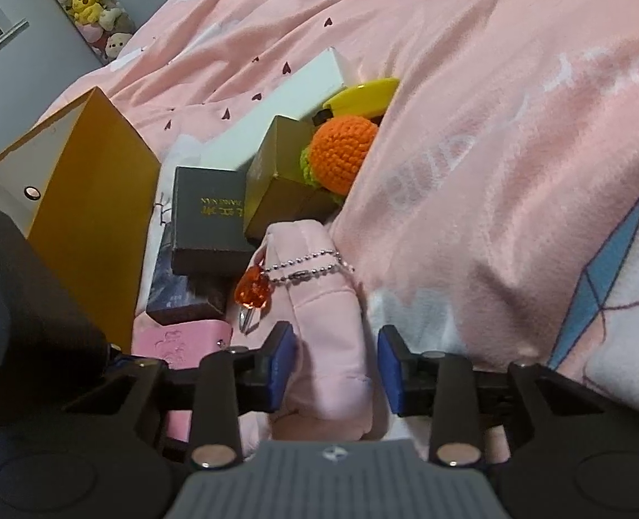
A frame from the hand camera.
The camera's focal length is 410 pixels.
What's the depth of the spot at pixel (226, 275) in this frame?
about 28.9 cm
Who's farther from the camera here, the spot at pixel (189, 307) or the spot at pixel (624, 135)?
the spot at pixel (189, 307)
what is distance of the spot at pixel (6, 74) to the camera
about 132.8 cm
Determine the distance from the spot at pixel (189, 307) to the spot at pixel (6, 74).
about 188.2 cm
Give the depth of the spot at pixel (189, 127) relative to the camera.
about 39.2 cm
